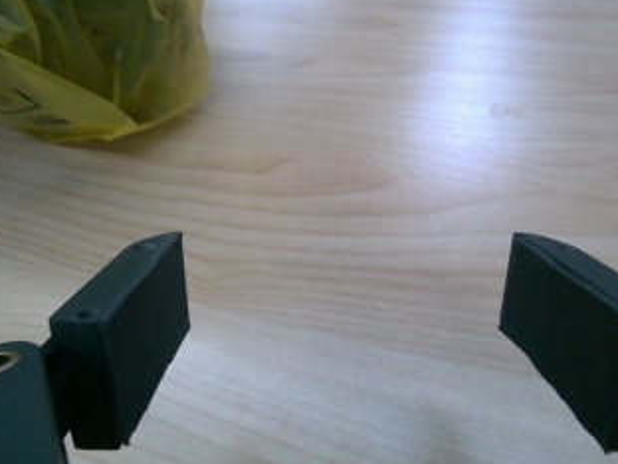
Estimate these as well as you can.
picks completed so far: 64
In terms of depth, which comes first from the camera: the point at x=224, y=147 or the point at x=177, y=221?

point at x=177, y=221

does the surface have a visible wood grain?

Yes, it does.

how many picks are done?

64 picks

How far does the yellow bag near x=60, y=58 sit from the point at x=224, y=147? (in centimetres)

7.9

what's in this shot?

A wrist-camera view of two dark gripper fingers over a light wood-grain surface, with part of a yellow plastic bag at the top left.

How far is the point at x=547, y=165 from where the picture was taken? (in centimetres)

19.6

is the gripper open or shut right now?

The gripper is open, with its two fingers well apart.

